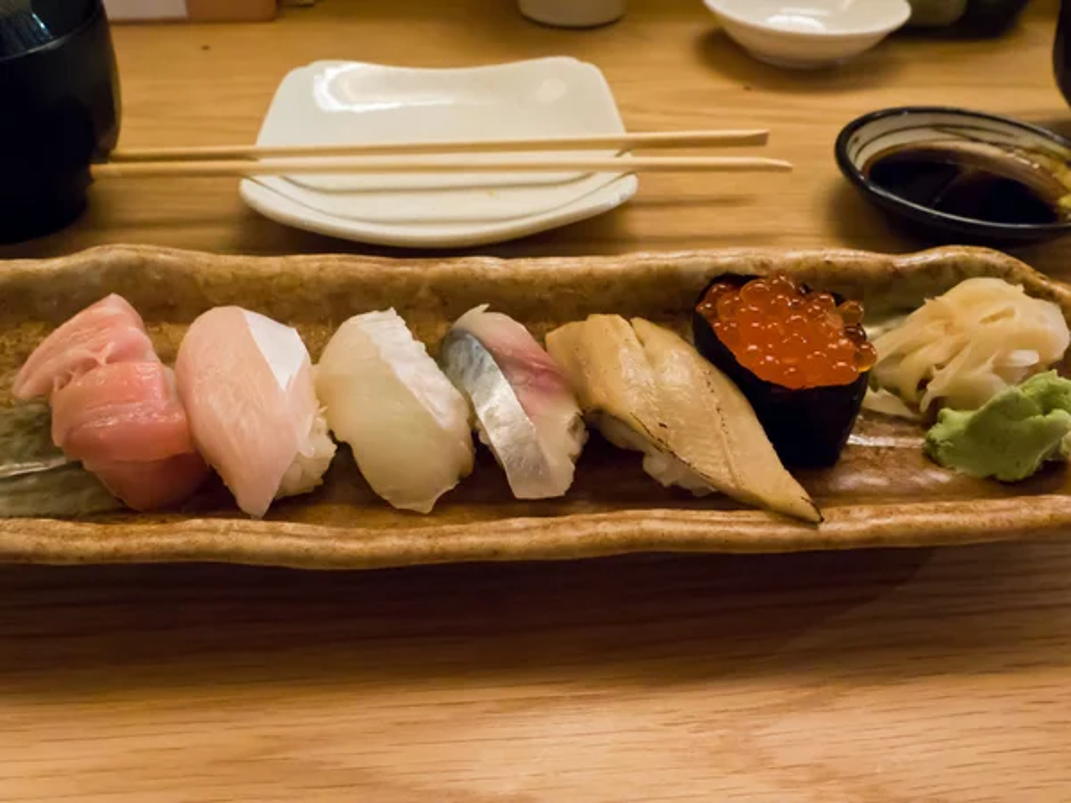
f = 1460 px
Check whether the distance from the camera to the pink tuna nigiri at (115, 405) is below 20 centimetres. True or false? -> False.
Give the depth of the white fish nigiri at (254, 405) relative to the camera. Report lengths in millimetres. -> 354
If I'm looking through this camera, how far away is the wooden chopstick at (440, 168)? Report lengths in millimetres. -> 455
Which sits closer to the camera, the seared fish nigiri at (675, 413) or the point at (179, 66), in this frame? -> seared fish nigiri at (675, 413)
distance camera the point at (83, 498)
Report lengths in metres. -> 0.357
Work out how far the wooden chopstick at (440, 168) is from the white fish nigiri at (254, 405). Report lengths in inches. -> 5.1
